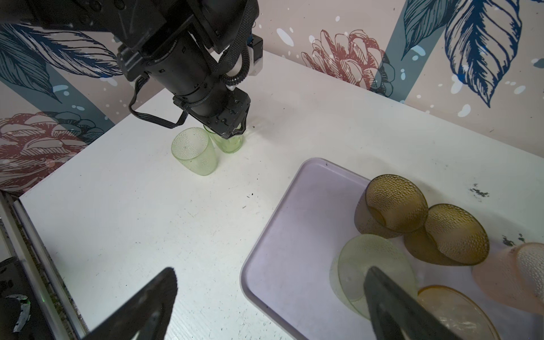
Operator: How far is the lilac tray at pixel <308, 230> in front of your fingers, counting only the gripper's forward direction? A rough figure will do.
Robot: 0.19 metres
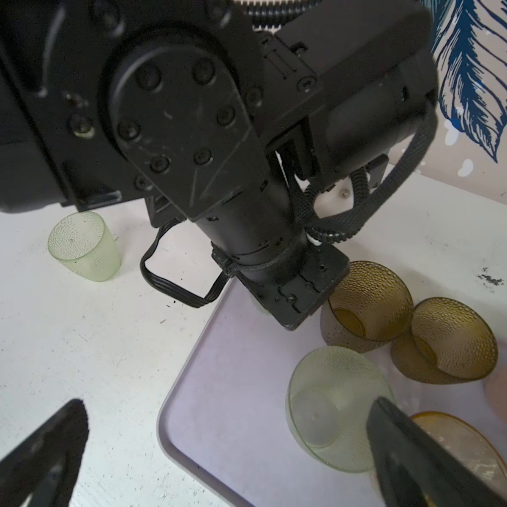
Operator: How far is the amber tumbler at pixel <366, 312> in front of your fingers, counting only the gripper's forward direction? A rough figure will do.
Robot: 0.21 metres
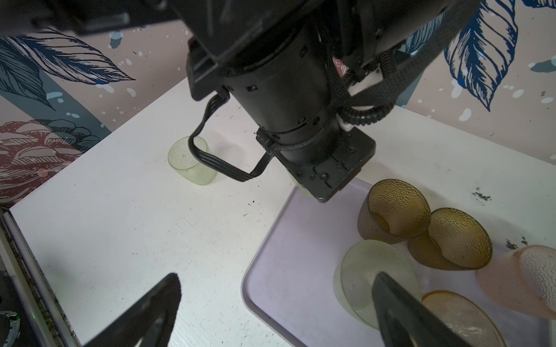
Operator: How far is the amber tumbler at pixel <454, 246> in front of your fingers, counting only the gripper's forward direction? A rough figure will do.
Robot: 0.15 metres
